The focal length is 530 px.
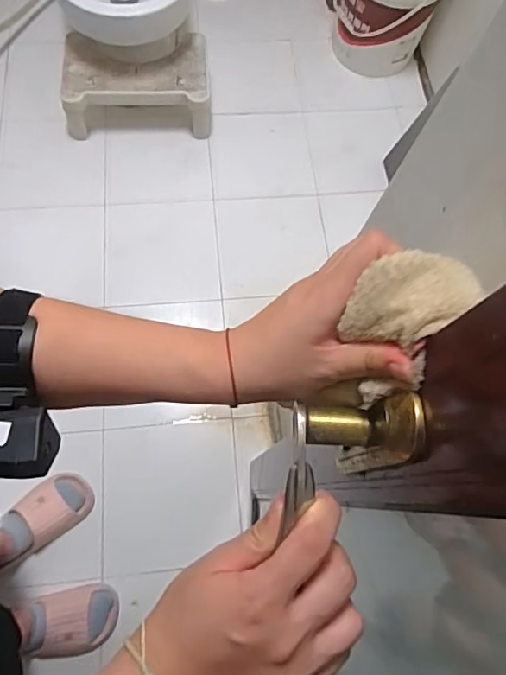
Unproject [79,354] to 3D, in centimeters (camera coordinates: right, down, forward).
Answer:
(-9.9, 0.8, 30.4)

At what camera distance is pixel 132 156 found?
1516mm

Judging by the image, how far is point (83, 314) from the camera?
325mm

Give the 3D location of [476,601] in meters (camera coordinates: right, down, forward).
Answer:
(0.124, 0.143, 0.318)

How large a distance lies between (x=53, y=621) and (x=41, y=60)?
149.9 cm

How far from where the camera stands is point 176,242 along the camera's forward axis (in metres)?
1.551

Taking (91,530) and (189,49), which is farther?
(189,49)

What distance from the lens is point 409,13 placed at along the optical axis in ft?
4.639

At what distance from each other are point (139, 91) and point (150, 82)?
39 millimetres

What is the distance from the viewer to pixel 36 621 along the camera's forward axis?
3.741 feet

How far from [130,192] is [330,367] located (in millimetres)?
1314

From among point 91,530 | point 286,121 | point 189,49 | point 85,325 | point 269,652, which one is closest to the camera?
point 269,652

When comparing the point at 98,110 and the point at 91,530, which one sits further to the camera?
the point at 98,110

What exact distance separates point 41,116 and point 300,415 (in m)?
1.558

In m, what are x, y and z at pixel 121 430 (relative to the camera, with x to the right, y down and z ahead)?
(-0.319, 0.214, 1.306)

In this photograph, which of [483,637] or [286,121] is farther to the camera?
[286,121]

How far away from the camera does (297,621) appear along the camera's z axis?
29.0 centimetres

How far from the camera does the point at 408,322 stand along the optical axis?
10.46 inches

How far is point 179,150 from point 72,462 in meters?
0.908

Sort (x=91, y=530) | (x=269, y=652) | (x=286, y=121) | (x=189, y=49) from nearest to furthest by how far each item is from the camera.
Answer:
1. (x=269, y=652)
2. (x=91, y=530)
3. (x=189, y=49)
4. (x=286, y=121)

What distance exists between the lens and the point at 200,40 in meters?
1.474

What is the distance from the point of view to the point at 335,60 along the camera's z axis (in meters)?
1.713

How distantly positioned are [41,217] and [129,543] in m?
0.887
